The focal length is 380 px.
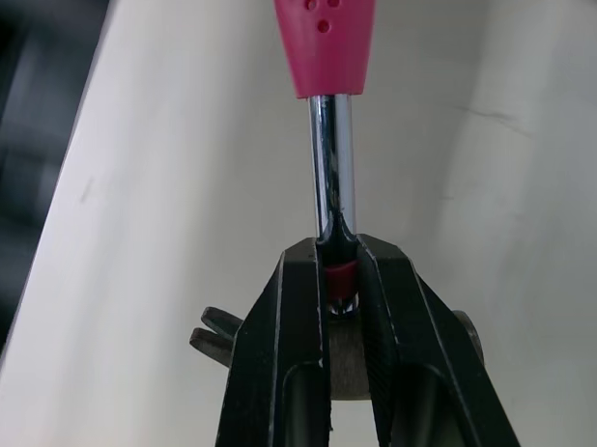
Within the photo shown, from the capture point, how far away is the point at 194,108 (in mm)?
138

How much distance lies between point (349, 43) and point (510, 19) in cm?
8.6

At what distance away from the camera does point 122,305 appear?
5.63 inches

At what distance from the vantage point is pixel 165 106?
0.139m

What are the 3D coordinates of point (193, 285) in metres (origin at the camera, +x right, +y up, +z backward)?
(-0.039, -0.023, -0.141)

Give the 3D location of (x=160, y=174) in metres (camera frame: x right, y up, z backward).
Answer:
(-0.051, 0.018, -0.140)

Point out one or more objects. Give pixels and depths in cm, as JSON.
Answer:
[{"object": "hammer", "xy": [330, 157], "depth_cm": 8.6}]

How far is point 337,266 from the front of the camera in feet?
0.295

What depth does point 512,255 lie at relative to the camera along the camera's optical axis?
0.130m

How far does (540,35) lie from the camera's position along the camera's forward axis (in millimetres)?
129

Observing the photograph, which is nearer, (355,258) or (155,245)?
(355,258)

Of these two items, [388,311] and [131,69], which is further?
[131,69]

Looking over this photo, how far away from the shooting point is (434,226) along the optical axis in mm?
131

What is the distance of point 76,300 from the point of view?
0.144 metres

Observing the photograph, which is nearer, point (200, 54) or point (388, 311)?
point (388, 311)

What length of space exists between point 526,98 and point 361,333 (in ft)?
0.340

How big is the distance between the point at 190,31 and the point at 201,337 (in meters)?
0.108

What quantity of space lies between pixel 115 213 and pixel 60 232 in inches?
0.90
